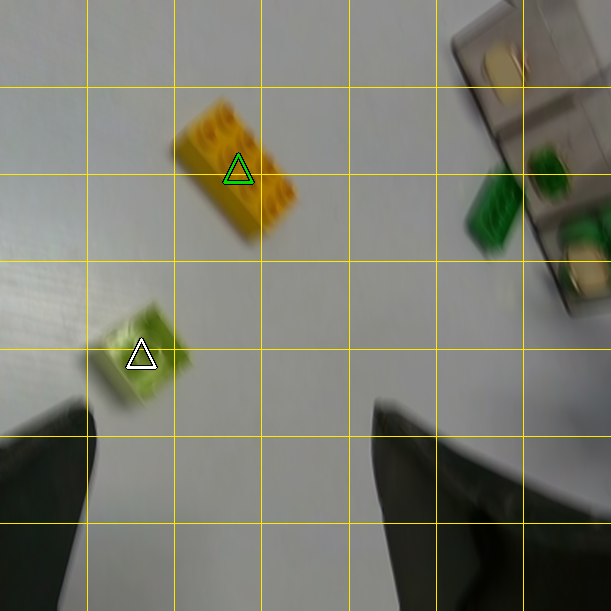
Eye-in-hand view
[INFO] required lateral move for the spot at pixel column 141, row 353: Left.
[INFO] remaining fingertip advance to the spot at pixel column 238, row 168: 0.175 metres.
